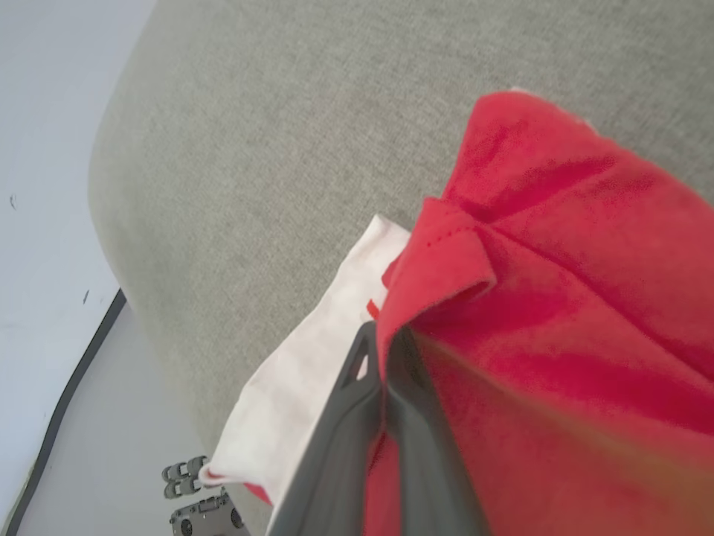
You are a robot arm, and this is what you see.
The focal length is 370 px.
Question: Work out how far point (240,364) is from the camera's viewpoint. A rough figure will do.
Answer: Approximately 18 cm.

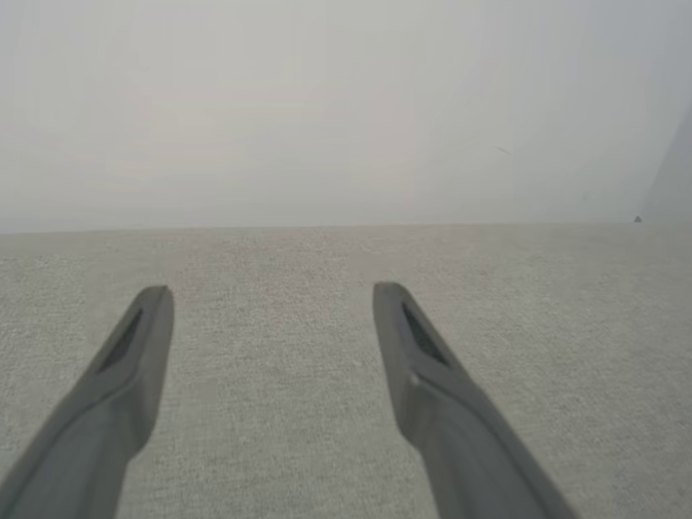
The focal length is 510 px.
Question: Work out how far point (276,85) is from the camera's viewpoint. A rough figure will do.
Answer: Approximately 49 cm.

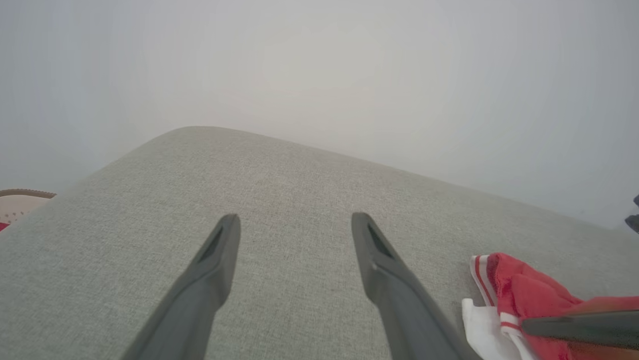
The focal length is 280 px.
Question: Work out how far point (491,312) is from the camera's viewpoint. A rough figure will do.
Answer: Approximately 24 cm.

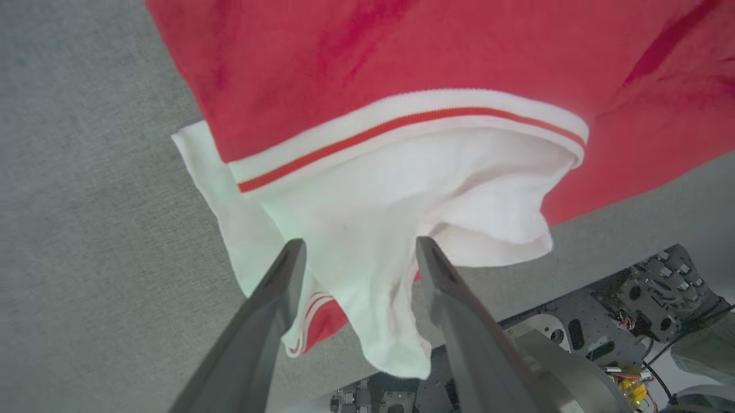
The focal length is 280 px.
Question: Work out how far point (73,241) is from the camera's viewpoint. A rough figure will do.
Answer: Approximately 16 cm.

